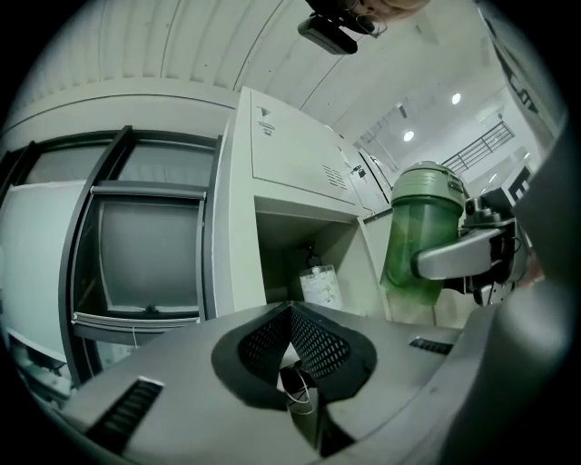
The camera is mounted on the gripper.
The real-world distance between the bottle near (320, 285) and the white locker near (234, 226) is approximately 175 millimetres.
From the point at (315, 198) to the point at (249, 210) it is 123 millimetres.
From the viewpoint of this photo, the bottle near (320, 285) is 228 millimetres away.
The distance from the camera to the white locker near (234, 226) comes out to 134 millimetres.
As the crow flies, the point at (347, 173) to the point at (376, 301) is 349 millimetres.
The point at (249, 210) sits 151 millimetres from the camera.
